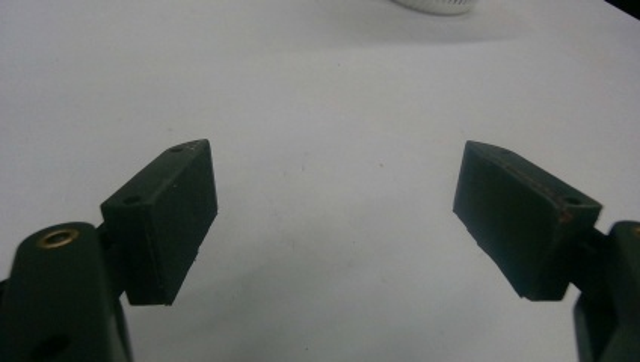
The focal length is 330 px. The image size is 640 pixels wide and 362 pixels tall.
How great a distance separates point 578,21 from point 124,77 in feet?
1.76

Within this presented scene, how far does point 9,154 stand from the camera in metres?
0.12

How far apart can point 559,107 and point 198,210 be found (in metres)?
0.29

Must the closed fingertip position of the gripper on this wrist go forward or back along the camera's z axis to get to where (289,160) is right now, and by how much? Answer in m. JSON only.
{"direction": "forward", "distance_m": 0.049}

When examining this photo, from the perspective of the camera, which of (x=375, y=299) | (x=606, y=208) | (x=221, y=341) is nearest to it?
(x=221, y=341)

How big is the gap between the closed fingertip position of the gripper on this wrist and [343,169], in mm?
55

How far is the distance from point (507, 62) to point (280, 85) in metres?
0.22

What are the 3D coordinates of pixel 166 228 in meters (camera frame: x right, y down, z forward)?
(-0.034, 0.010, 0.072)

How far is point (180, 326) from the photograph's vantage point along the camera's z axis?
0.332 ft

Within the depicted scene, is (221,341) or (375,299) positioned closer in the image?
(221,341)

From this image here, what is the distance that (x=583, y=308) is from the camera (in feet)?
0.23

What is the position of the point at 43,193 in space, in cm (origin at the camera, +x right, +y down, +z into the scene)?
(-9.9, 0.4, 11.6)

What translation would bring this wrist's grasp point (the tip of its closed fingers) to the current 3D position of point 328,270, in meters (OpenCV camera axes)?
(-0.002, 0.039, 0.018)

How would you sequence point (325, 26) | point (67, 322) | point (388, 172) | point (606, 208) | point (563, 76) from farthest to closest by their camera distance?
point (563, 76), point (325, 26), point (606, 208), point (388, 172), point (67, 322)

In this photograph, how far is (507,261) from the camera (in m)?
0.09

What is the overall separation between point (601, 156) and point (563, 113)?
0.146 feet

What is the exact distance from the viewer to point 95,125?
140 millimetres

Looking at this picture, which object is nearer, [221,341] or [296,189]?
[221,341]

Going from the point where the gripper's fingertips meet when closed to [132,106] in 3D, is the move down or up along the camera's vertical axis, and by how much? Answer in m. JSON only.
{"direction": "up", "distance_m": 0.030}

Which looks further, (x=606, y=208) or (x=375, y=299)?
(x=606, y=208)

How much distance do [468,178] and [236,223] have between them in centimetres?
8.5

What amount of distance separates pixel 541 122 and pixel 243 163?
0.22 meters

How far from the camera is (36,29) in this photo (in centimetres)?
17.1

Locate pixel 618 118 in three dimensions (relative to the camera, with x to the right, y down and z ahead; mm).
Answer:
(252, -53, 275)

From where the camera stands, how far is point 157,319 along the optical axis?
0.10 meters

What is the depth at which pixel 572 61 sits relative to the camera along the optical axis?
1.090 feet

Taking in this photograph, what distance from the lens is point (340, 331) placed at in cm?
11.3
